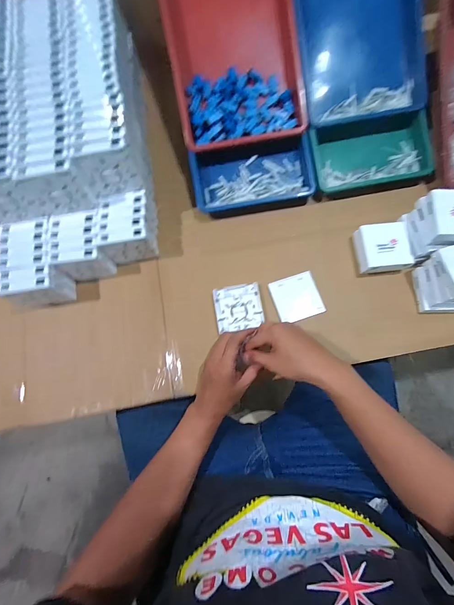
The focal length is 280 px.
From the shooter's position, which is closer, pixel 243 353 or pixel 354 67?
pixel 243 353

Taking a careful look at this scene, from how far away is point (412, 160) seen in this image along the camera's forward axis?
1.932 ft

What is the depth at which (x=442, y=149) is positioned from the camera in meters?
0.555

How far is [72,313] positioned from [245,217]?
0.408 meters

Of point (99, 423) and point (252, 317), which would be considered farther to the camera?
point (99, 423)

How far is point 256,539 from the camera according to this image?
299mm

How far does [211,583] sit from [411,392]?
120.8 cm

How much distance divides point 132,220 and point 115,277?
12.7 cm

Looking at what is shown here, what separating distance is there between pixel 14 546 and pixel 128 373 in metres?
1.155

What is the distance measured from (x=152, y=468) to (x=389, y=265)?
521mm

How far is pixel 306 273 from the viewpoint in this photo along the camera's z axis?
54.7 cm

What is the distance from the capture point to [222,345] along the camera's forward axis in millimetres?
460

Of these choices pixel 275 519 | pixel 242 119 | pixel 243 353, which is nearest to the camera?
pixel 275 519

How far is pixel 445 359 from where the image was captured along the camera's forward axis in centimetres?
116.7

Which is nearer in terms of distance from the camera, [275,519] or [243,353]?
[275,519]

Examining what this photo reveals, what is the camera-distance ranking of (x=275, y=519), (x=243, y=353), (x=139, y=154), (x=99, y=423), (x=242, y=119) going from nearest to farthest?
1. (x=275, y=519)
2. (x=243, y=353)
3. (x=139, y=154)
4. (x=242, y=119)
5. (x=99, y=423)

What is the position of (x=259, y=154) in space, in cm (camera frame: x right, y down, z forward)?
(7.0, -30.9, 60.2)

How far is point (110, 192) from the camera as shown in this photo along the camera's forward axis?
1.717ft

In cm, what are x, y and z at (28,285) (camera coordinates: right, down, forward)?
(-33.2, -2.8, 49.5)

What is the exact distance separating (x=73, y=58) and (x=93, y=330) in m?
0.473

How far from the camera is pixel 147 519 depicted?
0.366 m

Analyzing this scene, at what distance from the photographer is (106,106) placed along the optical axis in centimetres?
47.5

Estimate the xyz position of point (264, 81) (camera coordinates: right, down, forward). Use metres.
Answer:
(0.075, -0.438, 0.571)
